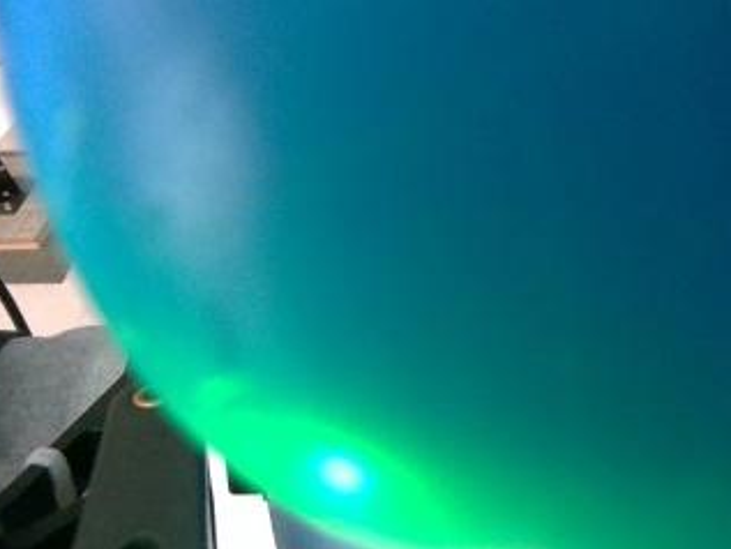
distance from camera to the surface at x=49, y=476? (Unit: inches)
2.9 inches
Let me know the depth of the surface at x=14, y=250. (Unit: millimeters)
1358 millimeters
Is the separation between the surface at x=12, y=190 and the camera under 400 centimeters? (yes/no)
yes
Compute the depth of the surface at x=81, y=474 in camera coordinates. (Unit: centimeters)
8.1 centimeters
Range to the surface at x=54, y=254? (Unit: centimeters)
135.2 centimeters
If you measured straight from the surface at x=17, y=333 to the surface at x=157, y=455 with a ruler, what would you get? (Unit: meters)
0.389 meters
